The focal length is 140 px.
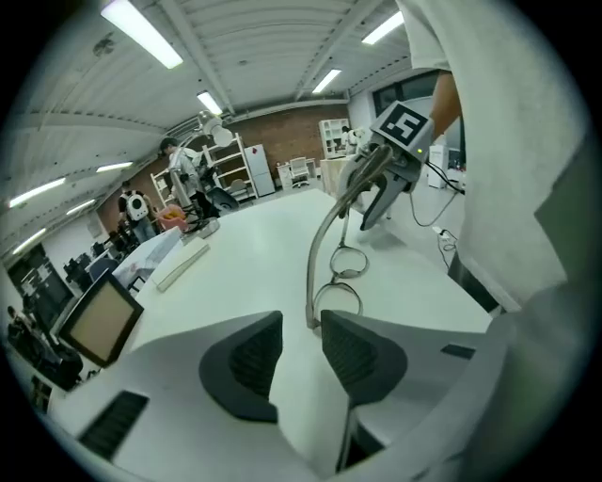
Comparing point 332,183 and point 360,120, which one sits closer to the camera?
point 332,183

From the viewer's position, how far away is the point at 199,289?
0.221 m

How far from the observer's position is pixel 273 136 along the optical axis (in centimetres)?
379.6

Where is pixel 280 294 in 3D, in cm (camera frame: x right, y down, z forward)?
(-2.6, 7.6, 18.5)

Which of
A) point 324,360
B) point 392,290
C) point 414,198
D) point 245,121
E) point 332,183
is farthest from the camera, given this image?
point 245,121

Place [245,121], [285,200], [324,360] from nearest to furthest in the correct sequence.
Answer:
[324,360]
[285,200]
[245,121]

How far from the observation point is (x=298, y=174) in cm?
407.6

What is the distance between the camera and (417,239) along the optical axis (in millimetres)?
1310

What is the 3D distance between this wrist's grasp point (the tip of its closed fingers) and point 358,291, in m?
0.083

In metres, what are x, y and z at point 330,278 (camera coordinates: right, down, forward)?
(0.043, 0.055, 0.189)

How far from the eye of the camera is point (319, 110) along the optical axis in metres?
3.673

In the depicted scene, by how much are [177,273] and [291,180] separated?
442.9 centimetres

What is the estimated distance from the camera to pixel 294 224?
352 millimetres

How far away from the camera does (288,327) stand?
143 millimetres

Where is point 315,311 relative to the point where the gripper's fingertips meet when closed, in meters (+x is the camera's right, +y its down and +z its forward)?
(0.011, 0.031, 0.043)

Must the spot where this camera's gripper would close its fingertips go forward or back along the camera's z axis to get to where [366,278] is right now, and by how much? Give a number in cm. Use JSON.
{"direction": "forward", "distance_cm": 6.4}

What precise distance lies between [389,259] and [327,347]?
15.6 centimetres

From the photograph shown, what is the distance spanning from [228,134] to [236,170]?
13.576ft

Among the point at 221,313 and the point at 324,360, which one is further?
the point at 221,313

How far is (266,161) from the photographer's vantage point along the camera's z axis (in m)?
3.776

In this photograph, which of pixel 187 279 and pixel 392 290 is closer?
pixel 392 290

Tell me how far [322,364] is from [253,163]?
4.448 meters

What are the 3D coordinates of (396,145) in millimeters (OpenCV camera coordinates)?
(139, -134, 159)

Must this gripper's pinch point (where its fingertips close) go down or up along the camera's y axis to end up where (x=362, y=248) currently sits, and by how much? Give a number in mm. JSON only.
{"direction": "up", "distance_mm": 37}

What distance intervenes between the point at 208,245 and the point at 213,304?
0.210 metres

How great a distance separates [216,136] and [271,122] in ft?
15.300

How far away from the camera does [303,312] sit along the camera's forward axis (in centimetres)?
15.5
